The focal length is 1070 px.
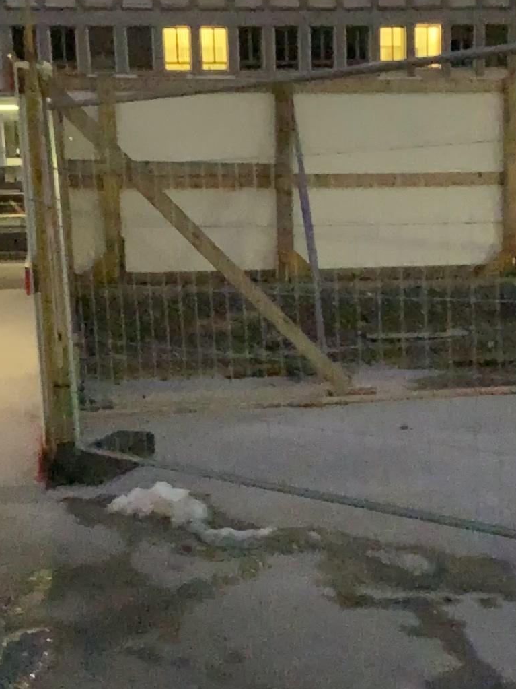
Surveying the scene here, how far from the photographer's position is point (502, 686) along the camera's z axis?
3.11 metres

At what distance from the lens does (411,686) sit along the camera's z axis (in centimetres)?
314

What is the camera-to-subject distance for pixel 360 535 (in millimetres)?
4442

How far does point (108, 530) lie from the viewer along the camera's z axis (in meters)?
4.70

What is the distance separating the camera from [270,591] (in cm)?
393

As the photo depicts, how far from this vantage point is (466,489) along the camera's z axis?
4.65 metres

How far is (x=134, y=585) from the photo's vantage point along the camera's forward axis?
13.3ft

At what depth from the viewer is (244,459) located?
16.2ft
